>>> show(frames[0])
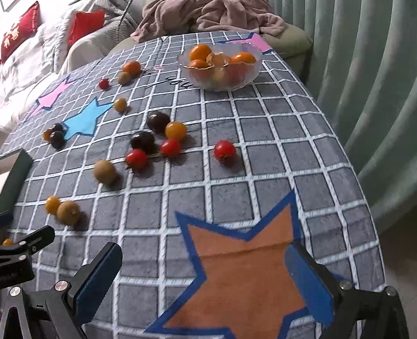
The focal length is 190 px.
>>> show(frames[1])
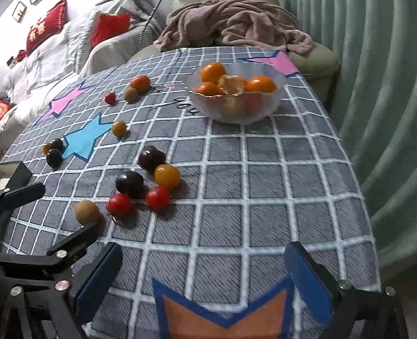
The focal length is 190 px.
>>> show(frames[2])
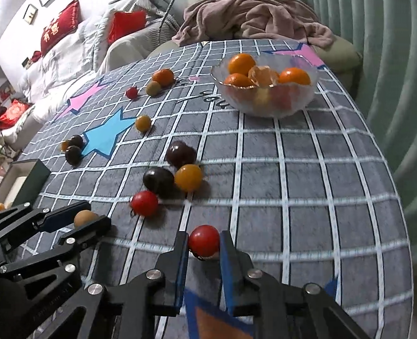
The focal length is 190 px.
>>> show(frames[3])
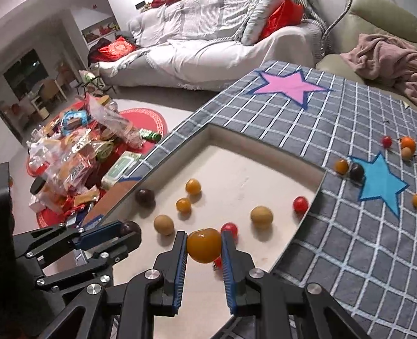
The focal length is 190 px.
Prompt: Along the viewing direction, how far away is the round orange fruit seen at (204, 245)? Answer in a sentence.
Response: I'd say 10.5 cm.

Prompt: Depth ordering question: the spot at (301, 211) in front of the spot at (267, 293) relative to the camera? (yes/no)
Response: No

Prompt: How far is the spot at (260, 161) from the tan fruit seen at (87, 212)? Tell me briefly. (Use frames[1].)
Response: Close to 17.3 cm.

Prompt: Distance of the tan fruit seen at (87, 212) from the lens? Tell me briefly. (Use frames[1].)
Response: 14.9 cm from the camera.

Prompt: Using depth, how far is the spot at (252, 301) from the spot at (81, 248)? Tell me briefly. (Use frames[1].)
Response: Straight line: 12.8 cm.

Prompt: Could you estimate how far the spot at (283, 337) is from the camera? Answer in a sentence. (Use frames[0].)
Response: The depth is 9.1 cm.

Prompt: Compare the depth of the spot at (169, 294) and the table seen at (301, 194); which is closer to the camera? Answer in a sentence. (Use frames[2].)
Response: It's the spot at (169, 294).

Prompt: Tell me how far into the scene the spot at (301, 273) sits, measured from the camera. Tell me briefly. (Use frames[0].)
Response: Looks like 7.9 cm.

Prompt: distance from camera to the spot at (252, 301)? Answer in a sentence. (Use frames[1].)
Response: It's 10.8 cm away.

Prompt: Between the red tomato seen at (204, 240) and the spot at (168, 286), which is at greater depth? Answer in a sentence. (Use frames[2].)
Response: The red tomato seen at (204, 240) sits farther back.

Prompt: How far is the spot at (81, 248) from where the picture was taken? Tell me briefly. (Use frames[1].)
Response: Maybe 11.0 cm.

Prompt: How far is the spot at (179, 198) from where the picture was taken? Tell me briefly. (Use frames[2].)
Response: 16.5 cm, roughly.

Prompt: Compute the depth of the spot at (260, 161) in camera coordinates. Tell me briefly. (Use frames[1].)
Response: Approximately 18.9 cm.

